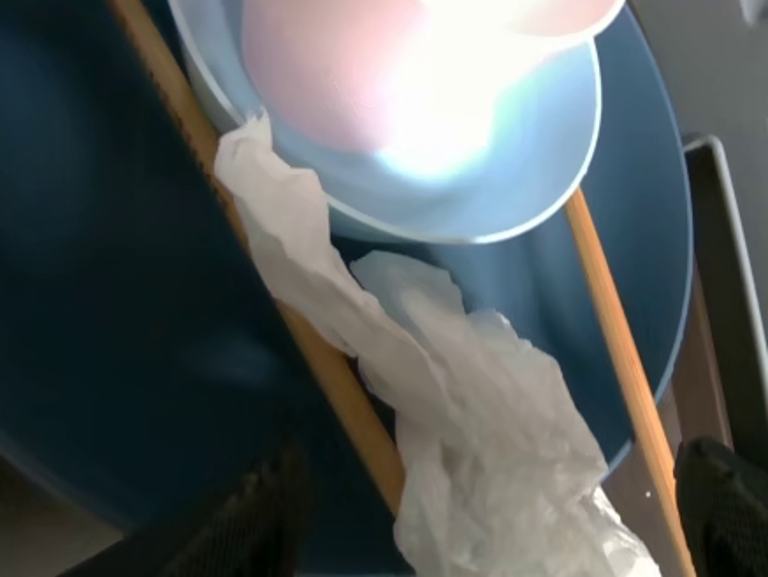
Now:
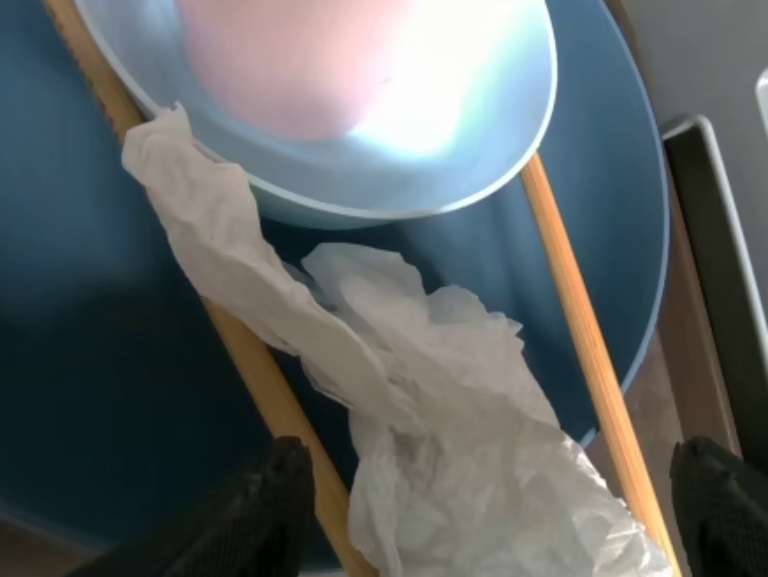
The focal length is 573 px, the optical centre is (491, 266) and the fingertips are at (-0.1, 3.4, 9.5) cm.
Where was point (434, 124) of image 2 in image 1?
[461, 150]
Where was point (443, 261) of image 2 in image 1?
[468, 277]
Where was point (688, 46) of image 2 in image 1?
[703, 69]
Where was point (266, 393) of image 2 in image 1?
[338, 391]
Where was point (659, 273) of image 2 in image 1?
[685, 290]
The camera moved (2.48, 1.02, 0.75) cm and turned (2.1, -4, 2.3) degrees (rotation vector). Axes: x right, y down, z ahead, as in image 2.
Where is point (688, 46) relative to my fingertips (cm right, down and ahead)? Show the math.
In image 1: (703, 69)
Lens distortion: small
Without the rotation = (703, 69) rotated by (-2.1, 4, -2.3) degrees = (739, 78)
Parallax in x = 739 - 688 = 51 px
Pixels from centre = 739 - 491 = 248 px
Depth = (focal length * move right - pixels from centre * move ahead) / parallax = (573 * 2.48 - 248 * 0.75) / 51 = (1421.04 - 186) / 51 = 1235.04 / 51 = 24.2 cm
Right of the camera = (x - centre x) * depth / focal length = (688 - 491) * 24.2 / 573 = 8.3 cm
Down from the camera = (y - centre y) * depth / focal length = (46 - 266) * 24.2 / 573 = -9.3 cm
Offset = (right, down, depth) - fingertips = (8.3, -9.3, 24.2) - (-0.1, 3.4, 9.5) = (8.4, -12.7, 14.7) cm
Is that point where the fingertips would close? no
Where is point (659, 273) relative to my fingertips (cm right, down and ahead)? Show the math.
In image 1: (685, 290)
Lens distortion: small
Without the rotation = (685, 290) rotated by (-2.1, 4, -2.3) degrees = (732, 303)
Parallax in x = 732 - 659 = 73 px
Pixels from centre = 732 - 491 = 241 px
Depth = (focal length * move right - pixels from centre * move ahead) / parallax = (573 * 2.48 - 241 * 0.75) / 73 = (1421.04 - 180.75) / 73 = 1240.29 / 73 = 17.0 cm
Right of the camera = (x - centre x) * depth / focal length = (659 - 491) * 17.0 / 573 = 5.0 cm
Down from the camera = (y - centre y) * depth / focal length = (273 - 266) * 17.0 / 573 = 0.2 cm
Offset = (right, down, depth) - fingertips = (5.0, 0.2, 17.0) - (-0.1, 3.4, 9.5) = (5.1, -3.2, 7.5) cm
Is that point where the fingertips would close? no
